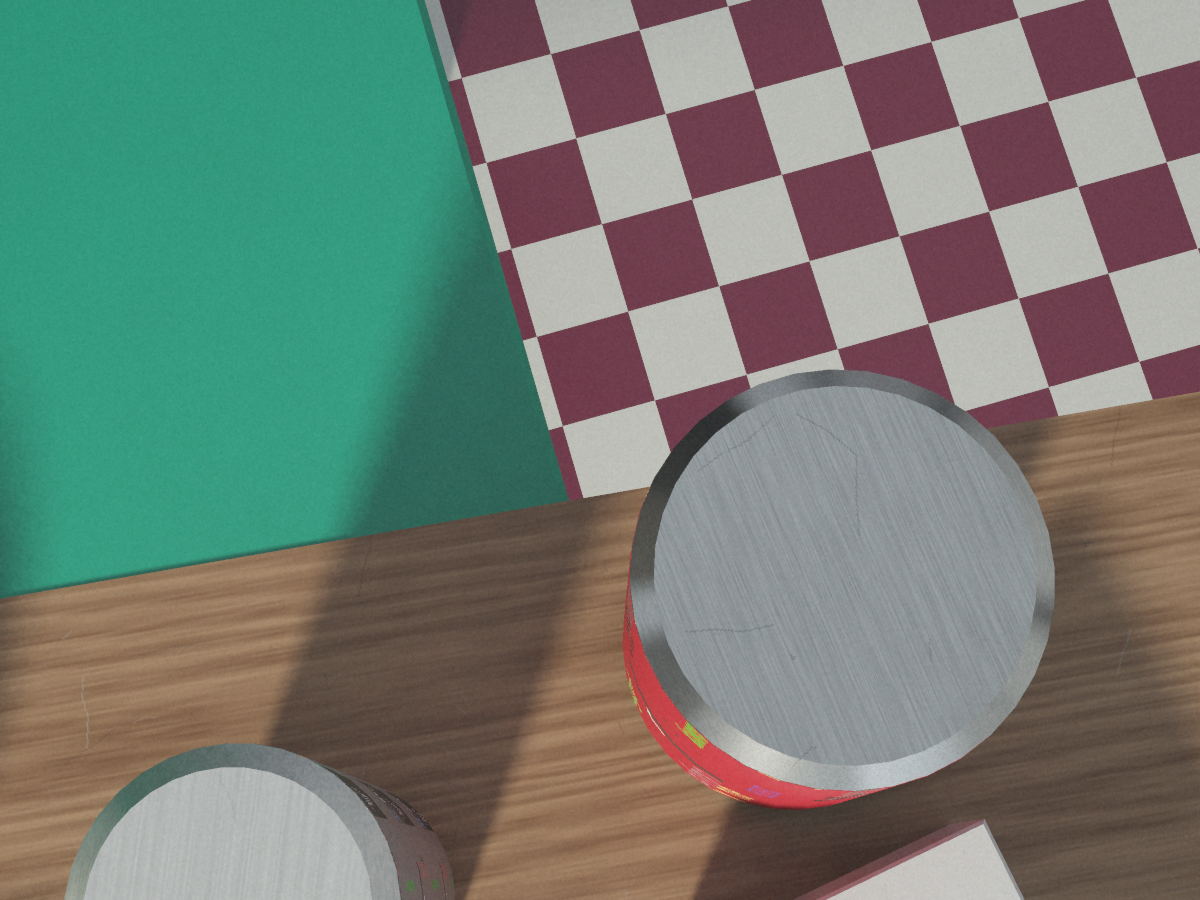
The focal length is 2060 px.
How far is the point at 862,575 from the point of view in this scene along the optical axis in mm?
354

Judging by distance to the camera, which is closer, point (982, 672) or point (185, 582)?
point (982, 672)

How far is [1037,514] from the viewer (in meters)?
0.359

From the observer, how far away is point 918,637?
1.155 ft

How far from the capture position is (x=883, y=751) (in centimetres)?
34.8

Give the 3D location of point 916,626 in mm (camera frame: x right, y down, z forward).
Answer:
(54, 30, 352)

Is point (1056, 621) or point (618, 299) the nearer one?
point (1056, 621)

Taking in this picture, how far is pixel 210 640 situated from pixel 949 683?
185 mm

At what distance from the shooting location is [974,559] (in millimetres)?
355

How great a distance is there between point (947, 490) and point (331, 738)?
16.7 centimetres

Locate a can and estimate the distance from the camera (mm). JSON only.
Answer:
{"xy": [833, 590], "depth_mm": 354}

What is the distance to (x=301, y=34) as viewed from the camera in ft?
1.614

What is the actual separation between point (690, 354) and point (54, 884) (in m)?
0.866

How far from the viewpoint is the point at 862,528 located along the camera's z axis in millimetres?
356

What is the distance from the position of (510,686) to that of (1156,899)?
14.9 cm

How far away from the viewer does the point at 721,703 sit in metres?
0.350

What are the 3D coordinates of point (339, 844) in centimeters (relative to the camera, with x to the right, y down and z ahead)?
(-4.1, 6.2, 32.1)

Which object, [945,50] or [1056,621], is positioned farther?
[945,50]
